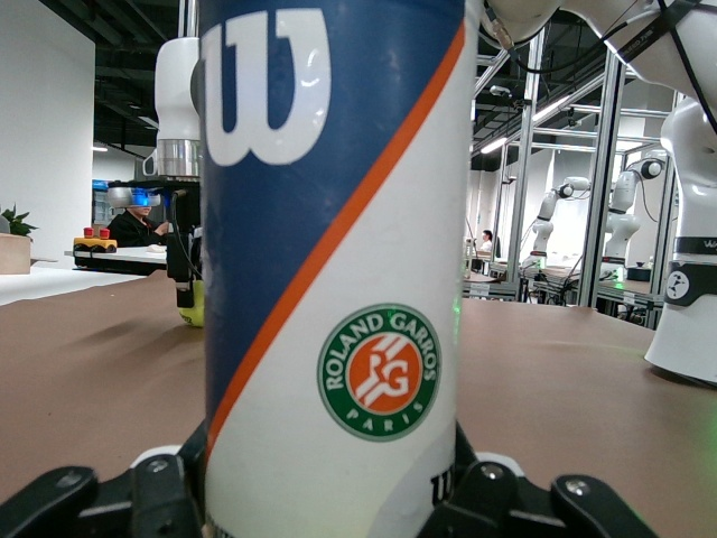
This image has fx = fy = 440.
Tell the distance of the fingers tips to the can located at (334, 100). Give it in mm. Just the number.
126

